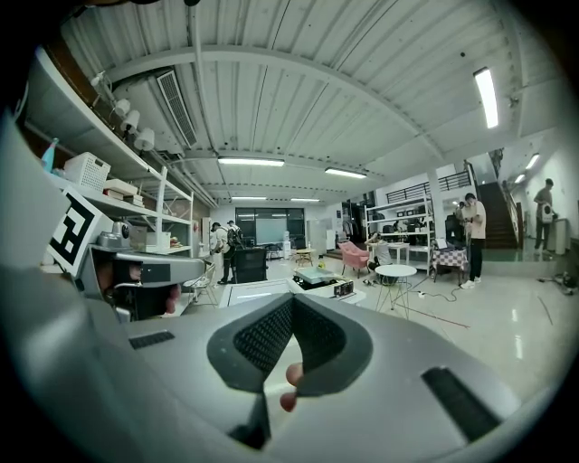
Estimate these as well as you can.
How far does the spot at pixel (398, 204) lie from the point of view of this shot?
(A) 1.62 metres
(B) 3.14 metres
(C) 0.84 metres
(B) 3.14 metres
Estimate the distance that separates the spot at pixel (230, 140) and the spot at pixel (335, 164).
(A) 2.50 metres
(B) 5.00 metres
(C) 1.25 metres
(A) 2.50 metres
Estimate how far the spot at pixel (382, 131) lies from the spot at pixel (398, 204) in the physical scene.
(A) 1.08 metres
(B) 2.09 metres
(B) 2.09 metres
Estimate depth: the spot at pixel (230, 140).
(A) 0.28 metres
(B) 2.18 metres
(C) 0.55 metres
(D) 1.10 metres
(B) 2.18 metres
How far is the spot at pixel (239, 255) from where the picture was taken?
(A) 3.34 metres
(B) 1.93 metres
(B) 1.93 metres
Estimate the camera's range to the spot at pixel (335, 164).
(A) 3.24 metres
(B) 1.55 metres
(A) 3.24 metres
